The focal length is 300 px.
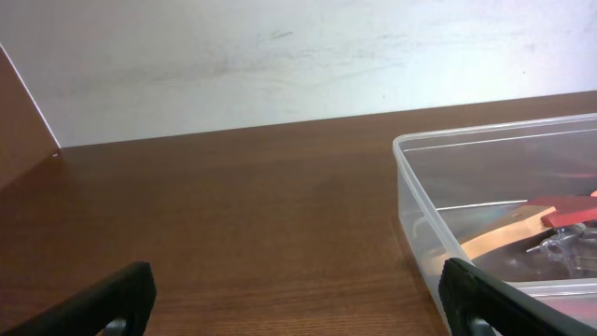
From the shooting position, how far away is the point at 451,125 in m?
0.533

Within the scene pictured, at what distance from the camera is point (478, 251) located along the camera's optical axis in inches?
10.50

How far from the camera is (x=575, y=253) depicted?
10.58 inches

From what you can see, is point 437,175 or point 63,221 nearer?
point 437,175

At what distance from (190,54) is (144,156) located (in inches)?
8.23

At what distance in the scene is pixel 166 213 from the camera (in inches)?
16.22

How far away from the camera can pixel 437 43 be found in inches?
21.34

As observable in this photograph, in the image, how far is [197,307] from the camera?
0.282 m

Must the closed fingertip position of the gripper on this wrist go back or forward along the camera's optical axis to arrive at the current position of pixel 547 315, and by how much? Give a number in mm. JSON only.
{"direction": "back", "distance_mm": 36}

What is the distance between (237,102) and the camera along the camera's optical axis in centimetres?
59.8

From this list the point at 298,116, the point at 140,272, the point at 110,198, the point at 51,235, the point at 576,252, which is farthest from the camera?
the point at 298,116

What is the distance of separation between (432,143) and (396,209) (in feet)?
0.322

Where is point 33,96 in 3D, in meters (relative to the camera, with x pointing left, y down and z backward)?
(0.530, -0.143, -0.596)

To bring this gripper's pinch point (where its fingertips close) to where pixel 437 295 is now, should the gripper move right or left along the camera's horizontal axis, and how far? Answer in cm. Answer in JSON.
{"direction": "right", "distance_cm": 11.8}

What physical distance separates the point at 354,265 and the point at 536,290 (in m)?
0.165

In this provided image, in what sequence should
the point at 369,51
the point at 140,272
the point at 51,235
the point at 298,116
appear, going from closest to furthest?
the point at 140,272
the point at 51,235
the point at 369,51
the point at 298,116

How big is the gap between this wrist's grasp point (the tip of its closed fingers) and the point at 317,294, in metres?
0.203

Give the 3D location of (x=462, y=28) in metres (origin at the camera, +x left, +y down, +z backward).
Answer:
(-0.287, -0.247, -0.529)

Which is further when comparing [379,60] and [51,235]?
[379,60]

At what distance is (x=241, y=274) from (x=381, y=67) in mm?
445

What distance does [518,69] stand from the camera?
1.854 ft

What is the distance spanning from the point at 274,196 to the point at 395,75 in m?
0.341

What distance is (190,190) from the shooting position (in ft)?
1.483

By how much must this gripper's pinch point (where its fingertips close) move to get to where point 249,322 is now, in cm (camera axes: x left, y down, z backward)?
(4.3, 10.1, -16.9)

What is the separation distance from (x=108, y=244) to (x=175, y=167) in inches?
6.97

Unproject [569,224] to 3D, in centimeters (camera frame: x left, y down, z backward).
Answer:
(-23.3, 4.8, -25.8)

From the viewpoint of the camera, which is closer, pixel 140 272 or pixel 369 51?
pixel 140 272
